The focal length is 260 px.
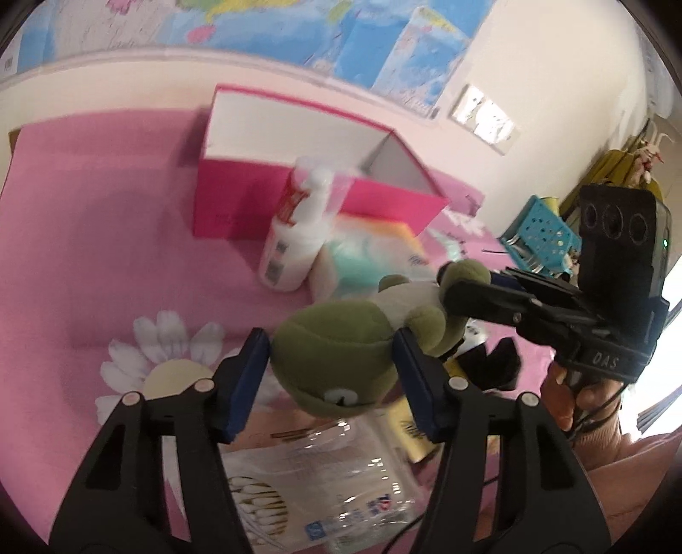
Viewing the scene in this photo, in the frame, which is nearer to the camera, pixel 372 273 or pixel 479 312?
pixel 479 312

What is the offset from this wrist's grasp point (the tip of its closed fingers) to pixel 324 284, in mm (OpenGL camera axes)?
(-5, 21, -84)

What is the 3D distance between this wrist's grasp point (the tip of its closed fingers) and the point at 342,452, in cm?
8.4

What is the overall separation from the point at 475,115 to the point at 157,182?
0.570 m

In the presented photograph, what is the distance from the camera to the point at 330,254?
209 mm

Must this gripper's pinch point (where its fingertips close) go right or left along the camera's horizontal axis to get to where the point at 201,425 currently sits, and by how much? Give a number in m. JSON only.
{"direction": "left", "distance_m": 0.036}

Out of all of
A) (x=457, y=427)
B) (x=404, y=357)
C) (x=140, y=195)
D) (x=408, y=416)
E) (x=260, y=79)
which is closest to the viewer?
(x=457, y=427)

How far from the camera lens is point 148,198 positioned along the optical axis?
23.1cm

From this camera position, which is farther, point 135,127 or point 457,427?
point 135,127

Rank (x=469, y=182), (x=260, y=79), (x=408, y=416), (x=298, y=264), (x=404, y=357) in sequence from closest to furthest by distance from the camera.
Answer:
(x=404, y=357)
(x=408, y=416)
(x=298, y=264)
(x=260, y=79)
(x=469, y=182)

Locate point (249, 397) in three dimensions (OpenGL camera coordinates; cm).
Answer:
(-2.9, -4.7, -8.3)

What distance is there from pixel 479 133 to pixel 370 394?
22.83 inches

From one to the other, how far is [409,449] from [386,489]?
3.5 cm

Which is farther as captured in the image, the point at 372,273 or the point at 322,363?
the point at 372,273

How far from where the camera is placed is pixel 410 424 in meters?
0.159

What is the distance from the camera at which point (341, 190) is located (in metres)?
0.181

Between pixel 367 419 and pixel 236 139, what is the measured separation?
0.362 m

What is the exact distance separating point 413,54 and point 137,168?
44.1 cm

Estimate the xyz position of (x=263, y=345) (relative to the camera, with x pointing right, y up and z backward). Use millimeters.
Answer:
(-29, -33, -106)

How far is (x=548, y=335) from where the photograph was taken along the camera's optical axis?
85mm

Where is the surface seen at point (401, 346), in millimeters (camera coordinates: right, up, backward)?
(29, -32, -101)

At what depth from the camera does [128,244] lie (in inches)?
7.40

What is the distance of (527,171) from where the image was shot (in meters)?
0.598

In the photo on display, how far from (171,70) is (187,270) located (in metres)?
0.284

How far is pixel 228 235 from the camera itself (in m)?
0.239

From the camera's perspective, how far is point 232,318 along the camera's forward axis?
0.189 metres

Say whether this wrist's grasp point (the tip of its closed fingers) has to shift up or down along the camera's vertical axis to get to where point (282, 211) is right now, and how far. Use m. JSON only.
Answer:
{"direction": "up", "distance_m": 0.074}
